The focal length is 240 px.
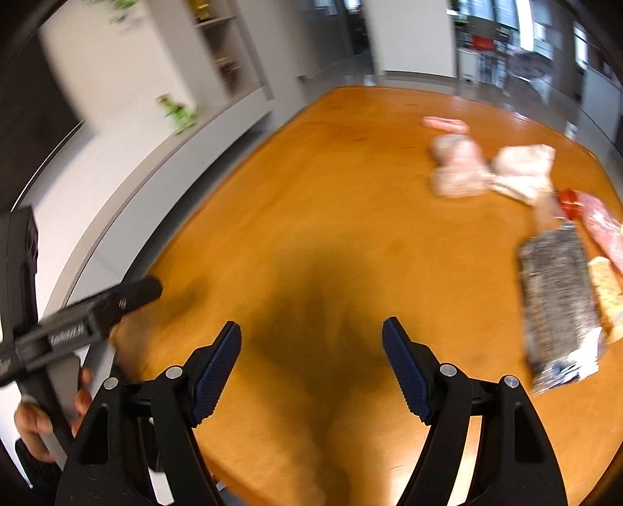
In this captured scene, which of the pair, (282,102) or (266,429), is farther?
(282,102)

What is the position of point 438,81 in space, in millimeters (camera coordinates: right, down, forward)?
(1230, -1761, 1575)

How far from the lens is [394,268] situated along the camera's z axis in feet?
0.670

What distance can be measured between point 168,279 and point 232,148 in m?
1.434

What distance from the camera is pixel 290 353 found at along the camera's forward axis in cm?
18.5

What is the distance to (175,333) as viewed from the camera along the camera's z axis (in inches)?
8.68

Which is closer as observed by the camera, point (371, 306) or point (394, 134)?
point (371, 306)

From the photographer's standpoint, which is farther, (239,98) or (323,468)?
(239,98)

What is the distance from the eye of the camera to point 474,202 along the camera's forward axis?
22.0cm

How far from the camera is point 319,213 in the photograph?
0.861 feet

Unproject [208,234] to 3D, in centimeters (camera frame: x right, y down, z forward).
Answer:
(-13.6, -3.8, 29.2)

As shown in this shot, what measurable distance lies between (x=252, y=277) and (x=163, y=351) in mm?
132

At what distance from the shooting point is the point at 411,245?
0.212 m

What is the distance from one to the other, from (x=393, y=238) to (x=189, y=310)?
225 mm

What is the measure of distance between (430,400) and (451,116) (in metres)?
0.480

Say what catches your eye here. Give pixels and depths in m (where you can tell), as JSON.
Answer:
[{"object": "wooden table", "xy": [312, 194], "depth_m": 0.284}, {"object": "silver foil packet", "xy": [561, 304]}]

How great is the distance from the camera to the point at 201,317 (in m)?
0.224

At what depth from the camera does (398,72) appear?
182.7 cm
